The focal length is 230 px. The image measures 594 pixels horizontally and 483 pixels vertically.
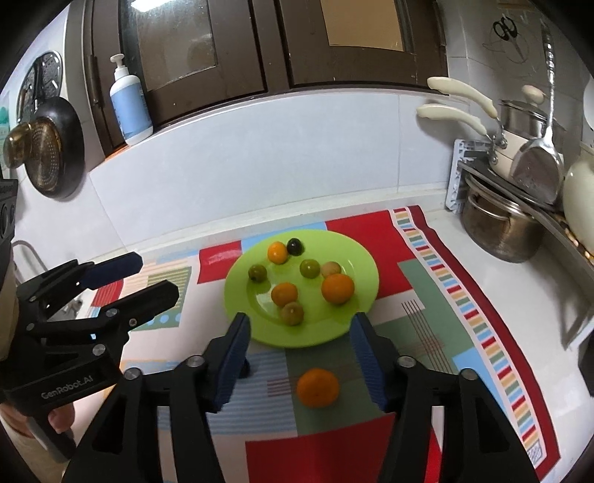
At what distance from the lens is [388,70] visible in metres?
0.311

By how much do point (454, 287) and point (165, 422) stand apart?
42.9cm

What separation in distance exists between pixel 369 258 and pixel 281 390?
217 millimetres

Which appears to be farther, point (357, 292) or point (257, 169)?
point (257, 169)

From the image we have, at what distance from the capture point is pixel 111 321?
81 millimetres

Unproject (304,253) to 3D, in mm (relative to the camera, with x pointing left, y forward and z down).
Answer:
(-8, 376, -4)

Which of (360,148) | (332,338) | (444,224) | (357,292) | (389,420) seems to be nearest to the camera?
(389,420)

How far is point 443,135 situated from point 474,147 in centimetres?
7.1

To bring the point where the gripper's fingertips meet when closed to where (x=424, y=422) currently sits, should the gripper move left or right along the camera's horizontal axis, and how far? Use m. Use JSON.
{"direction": "right", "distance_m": 0.035}

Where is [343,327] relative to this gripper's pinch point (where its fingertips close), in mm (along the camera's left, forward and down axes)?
(-48, 119, 46)

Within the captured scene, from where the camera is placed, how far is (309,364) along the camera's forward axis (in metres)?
0.237

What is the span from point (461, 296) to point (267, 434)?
12.00 inches

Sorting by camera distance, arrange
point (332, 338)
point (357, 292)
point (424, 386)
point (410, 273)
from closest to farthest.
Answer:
point (424, 386), point (332, 338), point (357, 292), point (410, 273)

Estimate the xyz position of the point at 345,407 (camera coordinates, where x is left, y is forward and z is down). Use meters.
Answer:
(-0.046, 0.193, 0.154)

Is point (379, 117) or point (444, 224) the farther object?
point (444, 224)

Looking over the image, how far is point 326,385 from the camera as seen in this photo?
186 millimetres

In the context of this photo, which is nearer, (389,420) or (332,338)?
(389,420)

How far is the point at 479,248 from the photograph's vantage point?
32.9 centimetres

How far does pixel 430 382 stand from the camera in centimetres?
6.4

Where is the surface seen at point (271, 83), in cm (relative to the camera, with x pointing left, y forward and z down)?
(5.1, 31.7, -30.1)

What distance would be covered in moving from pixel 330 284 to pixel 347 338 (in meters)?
0.069

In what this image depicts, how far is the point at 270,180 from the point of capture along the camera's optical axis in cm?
37.3

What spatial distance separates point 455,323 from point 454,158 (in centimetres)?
31.3

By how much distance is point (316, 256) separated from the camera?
14.39 inches

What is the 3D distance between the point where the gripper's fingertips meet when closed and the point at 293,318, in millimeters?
139

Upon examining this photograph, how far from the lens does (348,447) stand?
0.158m

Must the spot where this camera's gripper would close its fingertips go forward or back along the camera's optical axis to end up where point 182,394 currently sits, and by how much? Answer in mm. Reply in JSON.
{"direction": "back", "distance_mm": 72}
